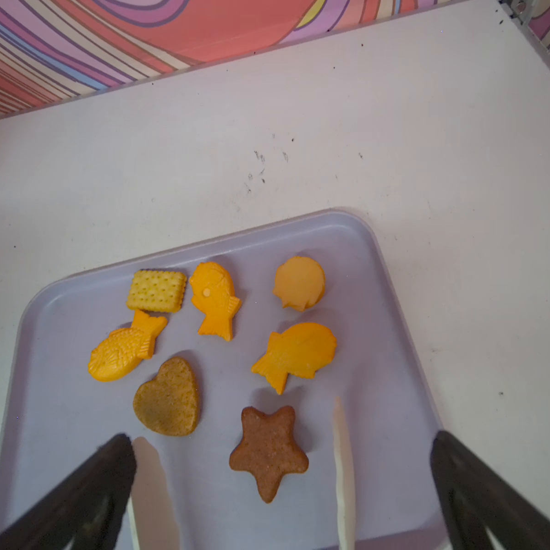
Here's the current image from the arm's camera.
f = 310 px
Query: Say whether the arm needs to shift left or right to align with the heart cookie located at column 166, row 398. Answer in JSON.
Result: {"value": "left"}
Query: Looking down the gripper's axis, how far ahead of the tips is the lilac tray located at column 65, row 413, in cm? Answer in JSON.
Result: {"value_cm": 11}
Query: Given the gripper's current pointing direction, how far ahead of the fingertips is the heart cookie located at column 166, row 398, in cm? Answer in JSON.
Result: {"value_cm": 10}
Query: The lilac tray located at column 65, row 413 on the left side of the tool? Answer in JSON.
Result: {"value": true}
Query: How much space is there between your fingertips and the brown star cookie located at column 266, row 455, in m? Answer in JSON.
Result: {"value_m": 0.12}
